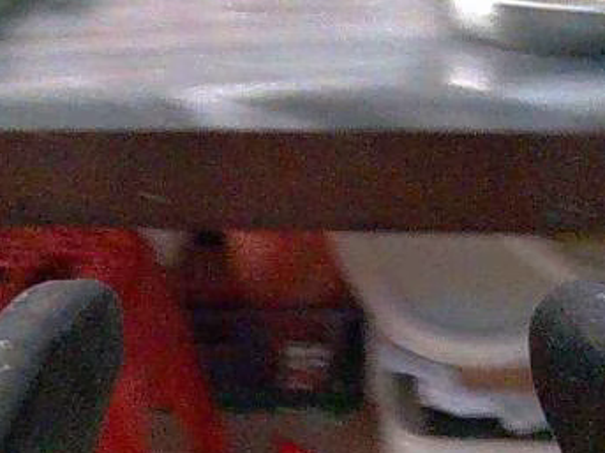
Operator: camera to the spot at x=50, y=325 distance pls
I need it in metres. Answer in a sentence.
Robot: In this image, the depth of the spot at x=50, y=325 is roughly 0.08 m.
Operator: distance camera the spot at x=489, y=360
I need it in metres. Answer in a sentence.
Robot: The distance from the camera to the spot at x=489, y=360 is 0.77 m.
Operator: For this image, determine the depth of the spot at x=74, y=429. I need it in metres. Answer in a sentence.
Robot: The distance from the camera to the spot at x=74, y=429 comes out to 0.08 m.
Operator: Depth of the spot at x=22, y=85 from the viewer? I need it in metres. Answer in a sentence.
Robot: The spot at x=22, y=85 has a depth from the camera of 0.31 m.
